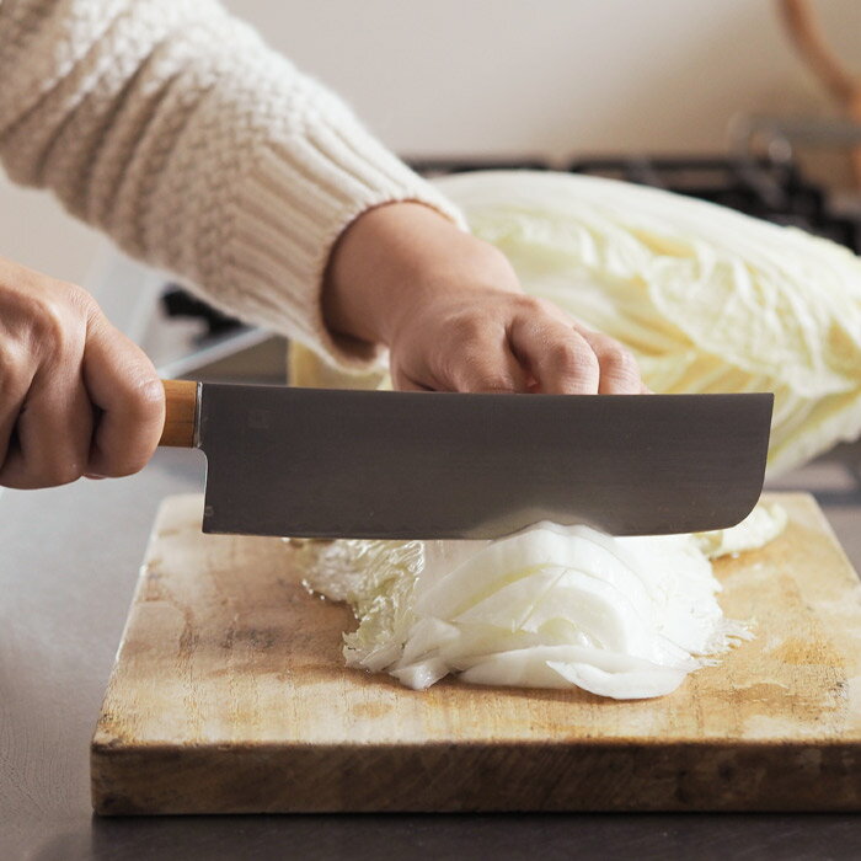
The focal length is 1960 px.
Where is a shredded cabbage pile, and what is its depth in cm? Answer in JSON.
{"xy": [538, 605], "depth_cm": 58.3}
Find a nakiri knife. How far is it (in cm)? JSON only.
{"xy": [470, 459], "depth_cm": 60.5}
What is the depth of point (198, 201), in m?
0.782
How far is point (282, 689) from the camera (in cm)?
57.6
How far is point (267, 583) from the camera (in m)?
0.652
